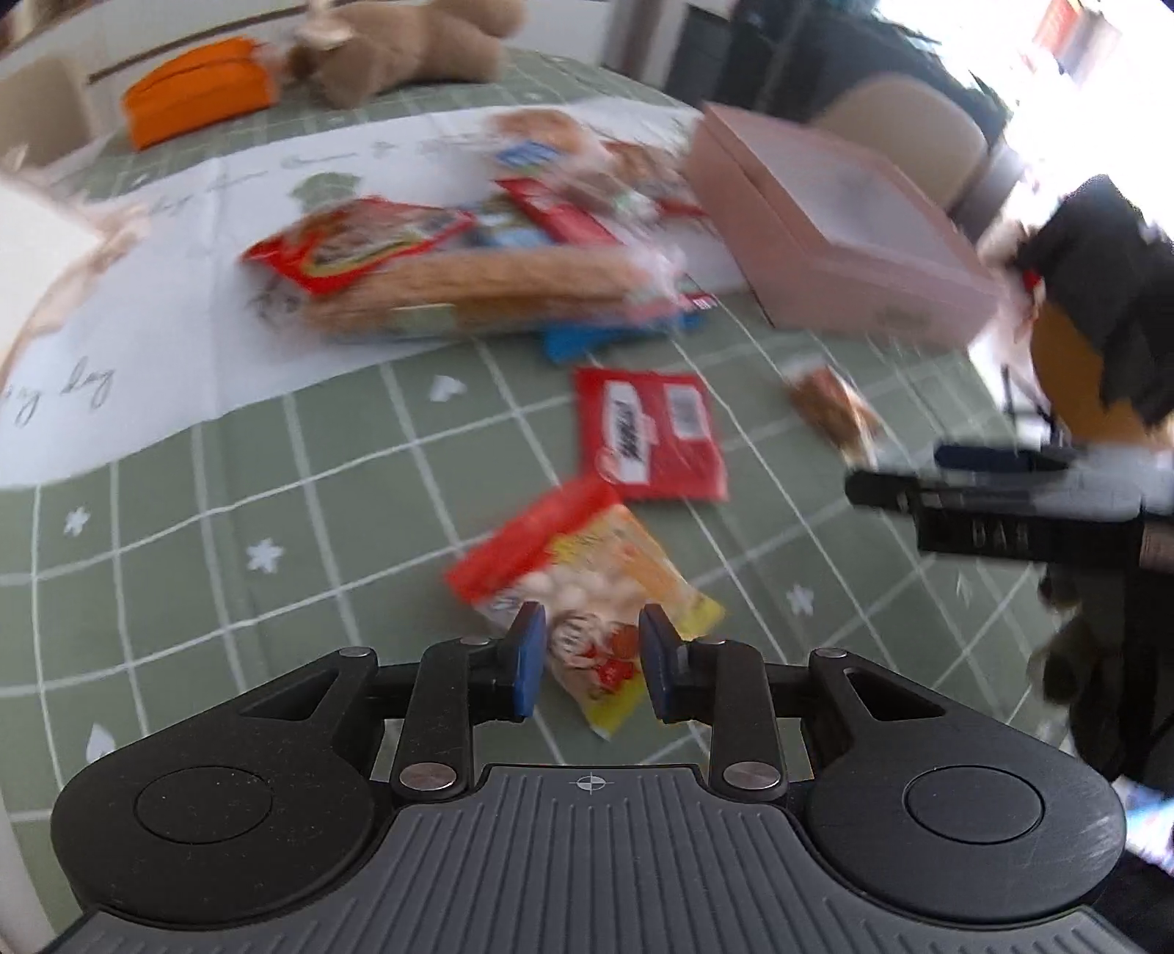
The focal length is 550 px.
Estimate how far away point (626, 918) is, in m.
0.039
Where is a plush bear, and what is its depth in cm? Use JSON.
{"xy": [365, 48], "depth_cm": 33.9}
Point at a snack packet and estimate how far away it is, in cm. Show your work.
Pixel: (646, 425)
Opposite edges: (580, 432), (715, 435)
Apparent size = √((715 − 580)² + (435 − 432)²) = 135 px
Actual size ≈ 6.0 cm
Depth = focal length × actual size / apparent size = 550 × 6.0 / 135 = 24.4 cm
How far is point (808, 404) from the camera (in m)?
0.270
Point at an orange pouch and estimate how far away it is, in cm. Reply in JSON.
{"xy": [210, 84], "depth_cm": 31.1}
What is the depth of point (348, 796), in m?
0.053
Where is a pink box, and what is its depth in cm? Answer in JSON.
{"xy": [837, 243], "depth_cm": 25.3}
